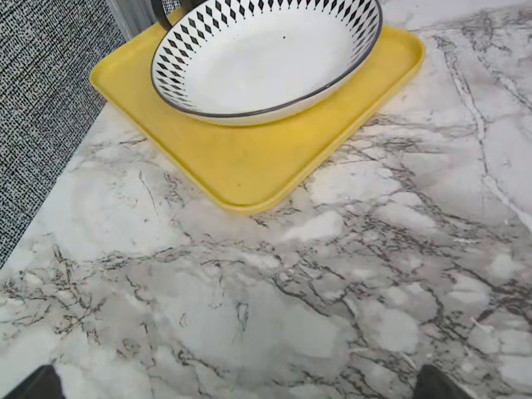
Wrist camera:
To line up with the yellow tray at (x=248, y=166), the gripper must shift right.
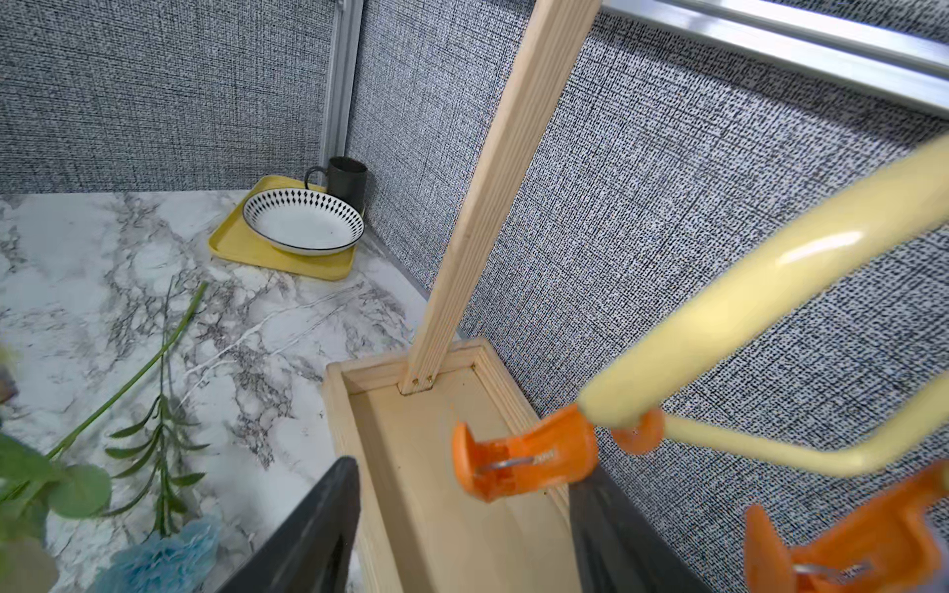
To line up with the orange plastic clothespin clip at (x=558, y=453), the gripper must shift right.
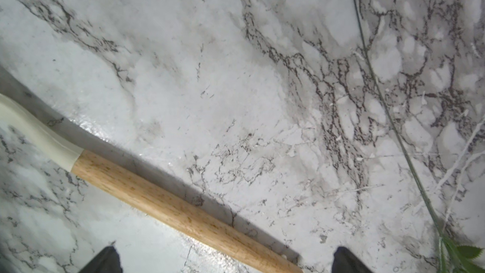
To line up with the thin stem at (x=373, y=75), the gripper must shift right.
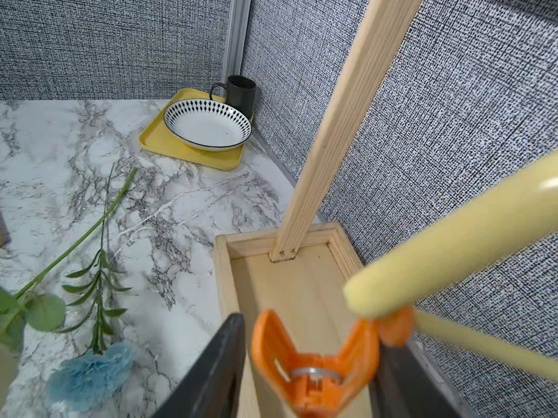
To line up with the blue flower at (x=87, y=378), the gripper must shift left.
